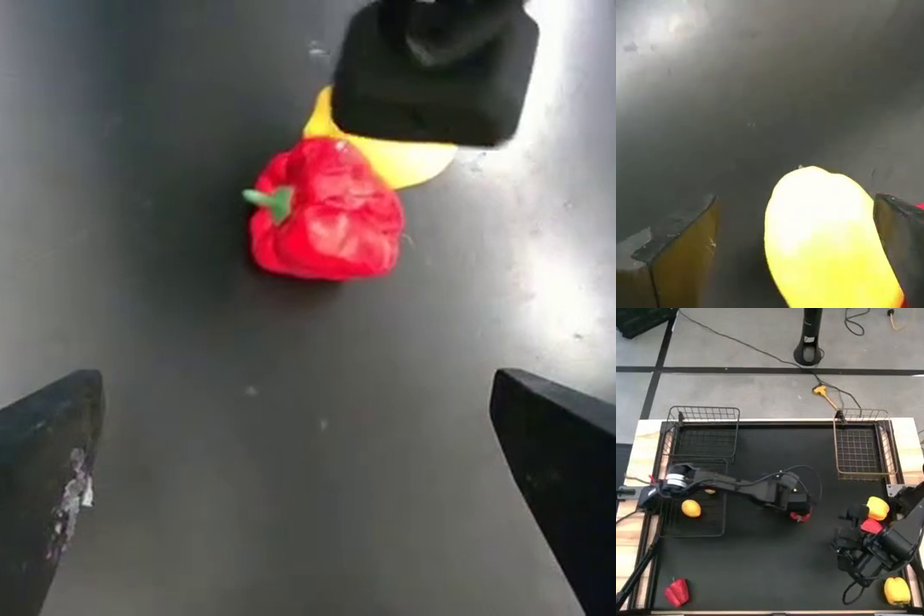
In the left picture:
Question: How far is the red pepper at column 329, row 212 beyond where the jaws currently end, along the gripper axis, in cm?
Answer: 16.6 cm

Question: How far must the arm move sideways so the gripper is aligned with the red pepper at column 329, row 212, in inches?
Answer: right: 0.8 in

